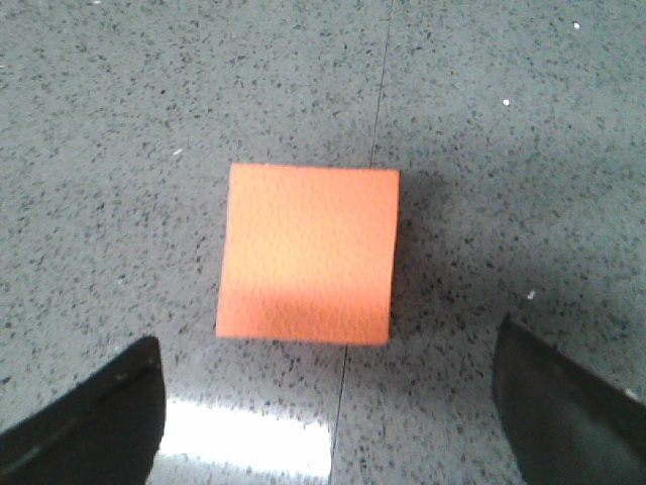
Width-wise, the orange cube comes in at six centimetres.
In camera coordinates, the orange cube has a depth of seventeen centimetres.
